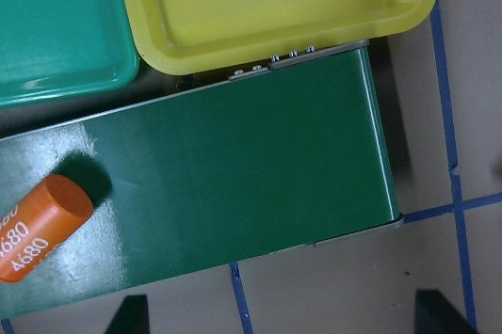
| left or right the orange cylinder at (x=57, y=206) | left |
